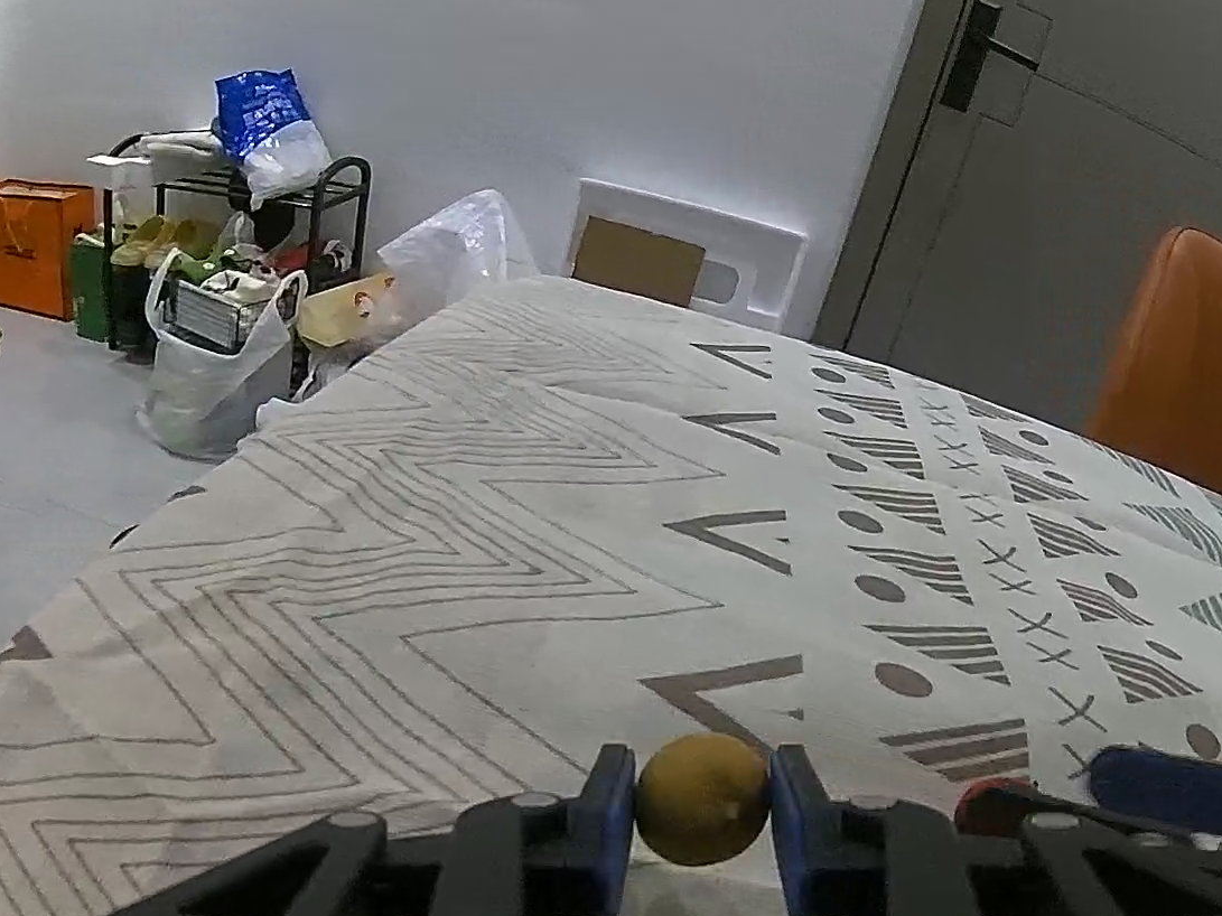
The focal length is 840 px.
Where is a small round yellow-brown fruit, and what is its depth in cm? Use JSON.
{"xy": [699, 807], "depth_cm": 12.8}
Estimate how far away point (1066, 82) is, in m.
1.302
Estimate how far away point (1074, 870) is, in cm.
8.1
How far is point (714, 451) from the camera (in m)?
0.332
